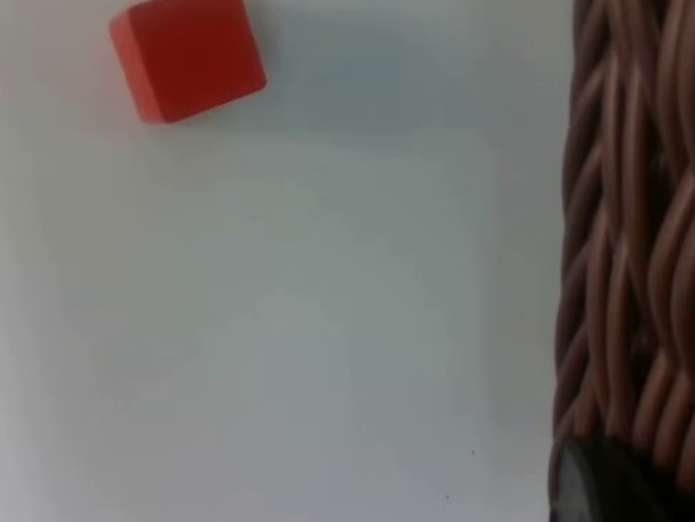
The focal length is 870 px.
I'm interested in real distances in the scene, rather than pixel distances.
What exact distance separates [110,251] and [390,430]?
0.366ft

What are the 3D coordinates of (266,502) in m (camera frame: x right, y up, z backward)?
(-0.026, -0.077, -0.277)

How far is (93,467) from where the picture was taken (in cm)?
25.2

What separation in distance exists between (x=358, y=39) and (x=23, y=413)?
147 mm

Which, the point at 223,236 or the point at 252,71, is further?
the point at 223,236

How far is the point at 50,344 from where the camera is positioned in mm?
242

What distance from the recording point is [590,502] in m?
0.122

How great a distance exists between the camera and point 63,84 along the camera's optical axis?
0.233 m

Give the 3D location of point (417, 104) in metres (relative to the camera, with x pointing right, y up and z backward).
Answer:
(0.022, 0.050, -0.279)

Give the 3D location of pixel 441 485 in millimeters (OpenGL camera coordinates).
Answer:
(32, -78, -304)

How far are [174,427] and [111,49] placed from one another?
0.111 metres

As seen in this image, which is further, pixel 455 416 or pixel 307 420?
pixel 455 416

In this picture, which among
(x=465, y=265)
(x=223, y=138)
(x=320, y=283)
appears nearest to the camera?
(x=223, y=138)

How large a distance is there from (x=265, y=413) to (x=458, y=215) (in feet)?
0.298

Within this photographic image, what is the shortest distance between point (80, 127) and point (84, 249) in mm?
34

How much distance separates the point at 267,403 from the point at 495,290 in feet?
0.290

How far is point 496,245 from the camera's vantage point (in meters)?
0.300

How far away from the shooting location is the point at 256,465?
0.898ft

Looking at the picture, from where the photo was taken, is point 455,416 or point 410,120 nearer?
point 410,120

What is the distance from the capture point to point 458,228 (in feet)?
0.958

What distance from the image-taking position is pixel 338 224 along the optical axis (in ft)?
0.897

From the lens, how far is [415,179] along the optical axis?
0.927 feet

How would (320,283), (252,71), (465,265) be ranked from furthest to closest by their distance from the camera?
1. (465,265)
2. (320,283)
3. (252,71)
